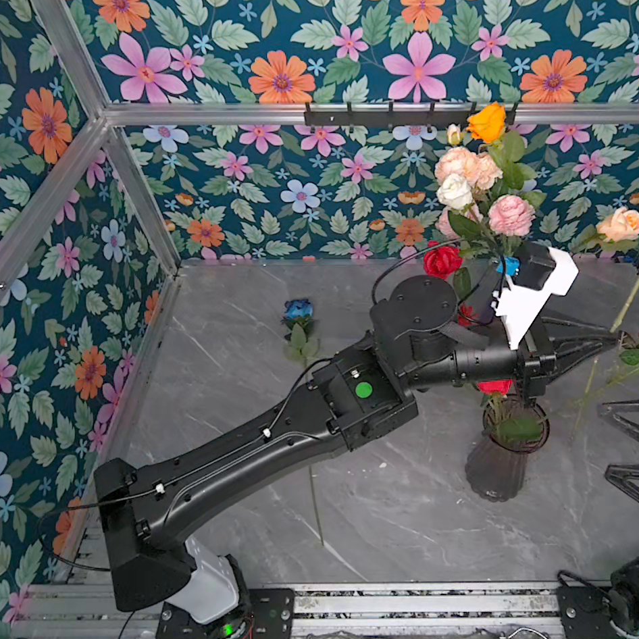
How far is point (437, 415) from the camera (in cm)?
96.7
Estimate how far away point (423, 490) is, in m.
0.879
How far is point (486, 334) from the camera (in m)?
0.467
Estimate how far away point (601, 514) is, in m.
0.851
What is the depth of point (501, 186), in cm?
89.2
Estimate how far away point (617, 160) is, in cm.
104.6
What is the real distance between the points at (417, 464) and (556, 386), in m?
0.495
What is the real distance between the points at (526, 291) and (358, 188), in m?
0.751
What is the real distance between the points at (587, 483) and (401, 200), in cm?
68.8
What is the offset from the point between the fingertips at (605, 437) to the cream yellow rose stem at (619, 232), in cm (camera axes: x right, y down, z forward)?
13.5, -21.6, 25.9
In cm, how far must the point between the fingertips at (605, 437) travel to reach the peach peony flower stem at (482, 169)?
54.8
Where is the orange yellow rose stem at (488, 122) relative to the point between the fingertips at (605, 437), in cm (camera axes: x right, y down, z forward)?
-1.8, -42.0, 39.7
